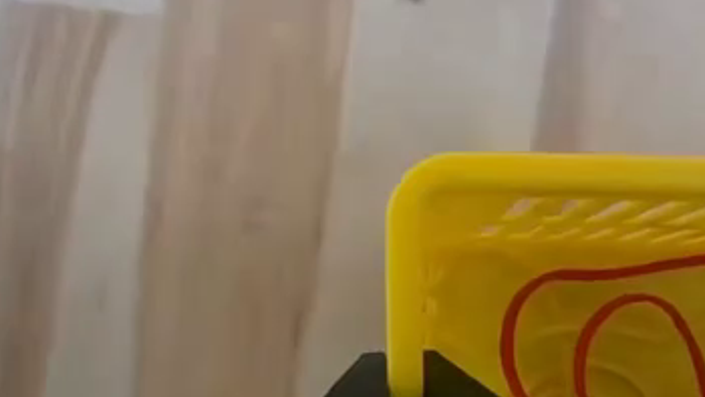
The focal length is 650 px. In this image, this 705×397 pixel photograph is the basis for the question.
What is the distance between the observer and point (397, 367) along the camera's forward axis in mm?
89

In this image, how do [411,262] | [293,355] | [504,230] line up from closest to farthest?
[411,262] → [504,230] → [293,355]

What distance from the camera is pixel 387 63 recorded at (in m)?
0.149

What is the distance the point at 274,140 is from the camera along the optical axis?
0.152m

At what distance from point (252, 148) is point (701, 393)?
11.6 cm

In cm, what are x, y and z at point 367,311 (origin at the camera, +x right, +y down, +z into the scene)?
(0.4, 2.7, 15.3)

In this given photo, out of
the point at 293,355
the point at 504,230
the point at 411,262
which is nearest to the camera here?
the point at 411,262

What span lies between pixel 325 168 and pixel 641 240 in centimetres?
7.0

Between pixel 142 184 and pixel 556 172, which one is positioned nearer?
pixel 556 172

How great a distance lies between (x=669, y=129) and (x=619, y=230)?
2.8 centimetres

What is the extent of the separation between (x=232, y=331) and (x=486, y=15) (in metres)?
0.093

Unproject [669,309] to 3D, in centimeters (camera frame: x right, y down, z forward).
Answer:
(6.9, 2.4, 14.0)

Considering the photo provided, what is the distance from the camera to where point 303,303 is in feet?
0.505

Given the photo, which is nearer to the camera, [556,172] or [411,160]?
[556,172]

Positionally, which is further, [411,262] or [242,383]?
[242,383]

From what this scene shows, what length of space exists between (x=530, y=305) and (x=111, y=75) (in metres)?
0.110

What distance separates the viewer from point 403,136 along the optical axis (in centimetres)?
15.0

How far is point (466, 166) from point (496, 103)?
59 millimetres

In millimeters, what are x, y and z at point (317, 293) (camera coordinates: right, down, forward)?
(-8, 23, 153)

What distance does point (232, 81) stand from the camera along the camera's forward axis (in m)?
0.153

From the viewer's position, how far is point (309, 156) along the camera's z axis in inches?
5.98

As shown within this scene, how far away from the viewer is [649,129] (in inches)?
5.69

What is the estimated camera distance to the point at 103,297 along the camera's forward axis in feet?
0.519
